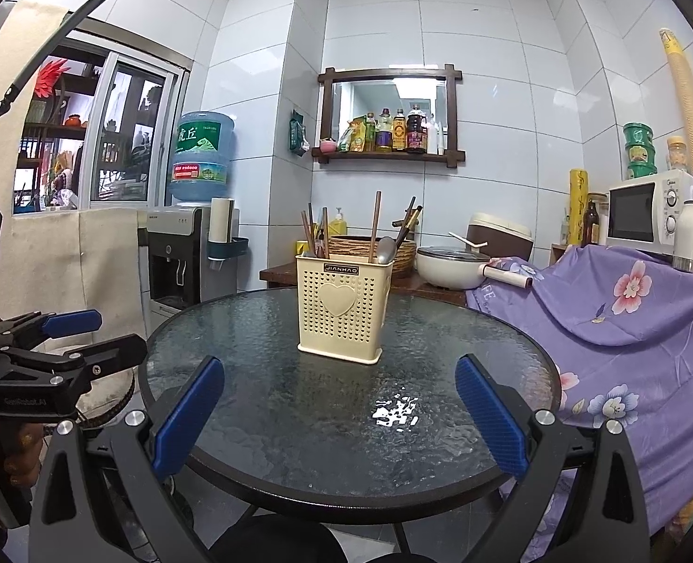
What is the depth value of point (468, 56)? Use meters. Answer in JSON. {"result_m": 1.106}
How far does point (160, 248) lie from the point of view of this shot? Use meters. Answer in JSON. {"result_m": 1.025}
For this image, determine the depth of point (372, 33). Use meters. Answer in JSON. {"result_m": 1.226}
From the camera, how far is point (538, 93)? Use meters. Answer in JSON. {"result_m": 1.034}
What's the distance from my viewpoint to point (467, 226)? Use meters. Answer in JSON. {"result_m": 1.315}
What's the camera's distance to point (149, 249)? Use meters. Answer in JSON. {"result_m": 1.049}
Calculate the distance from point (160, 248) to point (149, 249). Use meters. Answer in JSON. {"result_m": 0.090}
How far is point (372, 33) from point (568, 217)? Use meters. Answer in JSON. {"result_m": 1.483}
